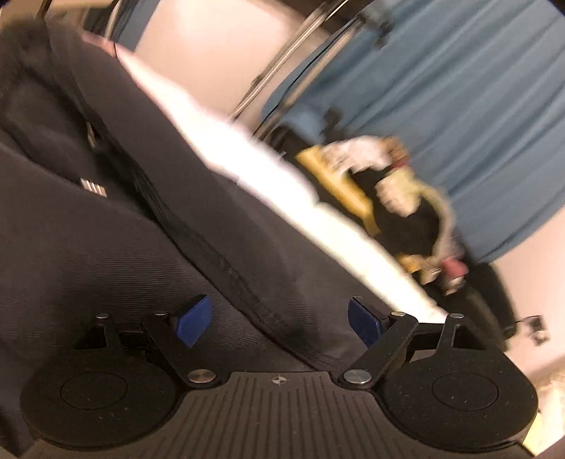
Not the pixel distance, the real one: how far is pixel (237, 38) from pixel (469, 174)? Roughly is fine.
Approx. 140 cm

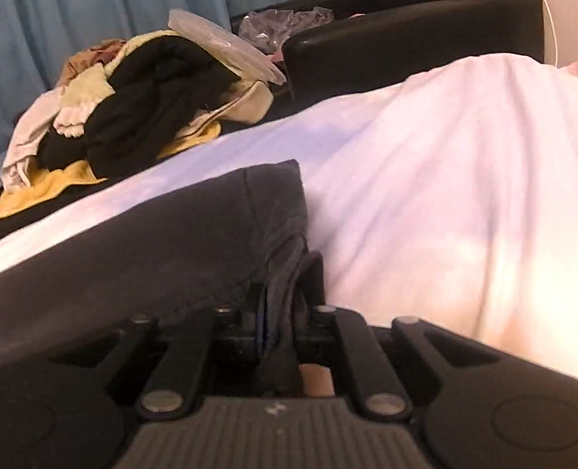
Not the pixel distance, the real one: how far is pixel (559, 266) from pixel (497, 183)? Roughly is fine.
Approx. 6 cm

